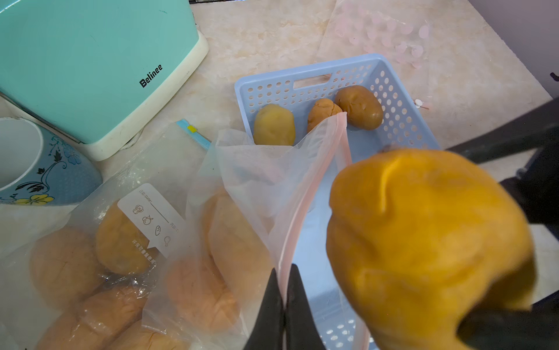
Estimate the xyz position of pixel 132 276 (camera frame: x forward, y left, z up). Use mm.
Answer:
(219, 167, -114)

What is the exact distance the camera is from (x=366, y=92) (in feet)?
1.10

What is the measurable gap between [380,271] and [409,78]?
493 millimetres

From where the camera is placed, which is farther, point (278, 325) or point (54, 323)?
point (54, 323)

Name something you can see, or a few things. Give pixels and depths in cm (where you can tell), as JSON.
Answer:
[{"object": "clear plastic zipper bag", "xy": [241, 188]}, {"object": "pale blue perforated plastic basket", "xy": [393, 100], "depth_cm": 32.5}]

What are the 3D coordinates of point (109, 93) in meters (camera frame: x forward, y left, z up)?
(0.252, 0.224, 0.089)

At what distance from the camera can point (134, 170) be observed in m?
0.30

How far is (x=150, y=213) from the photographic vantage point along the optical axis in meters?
0.23

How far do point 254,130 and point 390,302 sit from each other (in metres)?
0.26

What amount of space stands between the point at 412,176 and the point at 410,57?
52.3 cm

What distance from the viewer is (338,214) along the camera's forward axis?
0.08 meters

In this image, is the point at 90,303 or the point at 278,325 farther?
the point at 90,303

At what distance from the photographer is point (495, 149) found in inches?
3.18

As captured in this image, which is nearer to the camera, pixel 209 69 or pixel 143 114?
pixel 143 114

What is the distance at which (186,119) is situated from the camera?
0.34 metres

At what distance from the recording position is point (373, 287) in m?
0.07

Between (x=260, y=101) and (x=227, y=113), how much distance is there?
0.07 m

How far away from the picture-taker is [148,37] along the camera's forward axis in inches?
10.43
